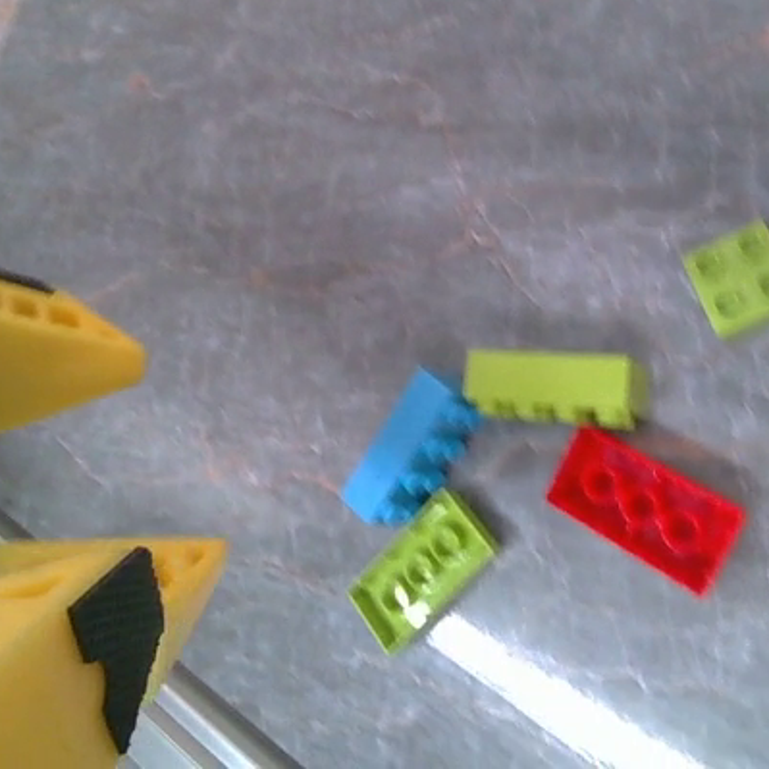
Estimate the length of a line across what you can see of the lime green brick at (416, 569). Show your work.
Real size ≈ 3.5 cm
Edges: (391, 544), (449, 601)
Size in the image = √((449 - 391)² + (601 - 544)²) = 81 px
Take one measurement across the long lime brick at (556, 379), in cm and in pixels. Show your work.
Real size ≈ 2.6 cm
Edges: (555, 421), (558, 354)
Size in the image = √((558 - 555)² + (421 - 354)²) = 67 px
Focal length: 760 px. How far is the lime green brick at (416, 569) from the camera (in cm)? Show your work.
Depth = focal length × real size / size in the image = 760 × 3.5 / 81 = 32.8 cm
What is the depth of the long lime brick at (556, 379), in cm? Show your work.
Depth = focal length × real size / size in the image = 760 × 2.6 / 67 = 29.5 cm
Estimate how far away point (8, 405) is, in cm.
23.2
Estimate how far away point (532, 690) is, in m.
0.29
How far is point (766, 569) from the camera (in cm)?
26.0
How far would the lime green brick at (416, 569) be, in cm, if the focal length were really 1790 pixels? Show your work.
Depth = focal length × real size / size in the image = 1790 × 3.5 / 81 = 77.3 cm
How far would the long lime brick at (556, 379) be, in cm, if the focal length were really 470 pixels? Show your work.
Depth = focal length × real size / size in the image = 470 × 2.6 / 67 = 18.2 cm
